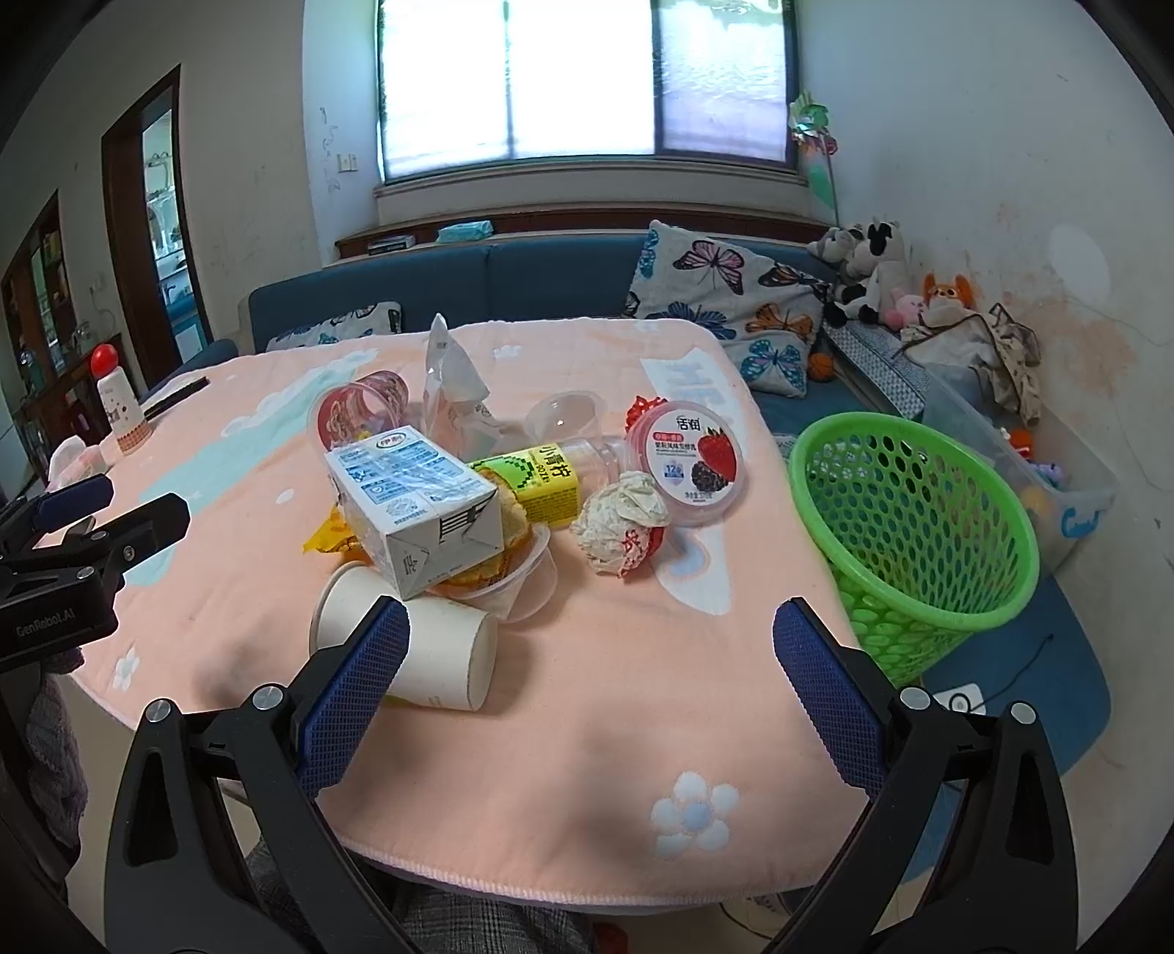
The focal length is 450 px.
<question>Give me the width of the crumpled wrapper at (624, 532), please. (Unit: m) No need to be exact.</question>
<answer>approximately 0.06m</answer>
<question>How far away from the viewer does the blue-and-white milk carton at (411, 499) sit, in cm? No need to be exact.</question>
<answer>approximately 20cm</answer>
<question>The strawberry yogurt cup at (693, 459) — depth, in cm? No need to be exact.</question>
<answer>approximately 32cm</answer>
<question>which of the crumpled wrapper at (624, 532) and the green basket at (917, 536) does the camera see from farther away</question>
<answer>the green basket</answer>
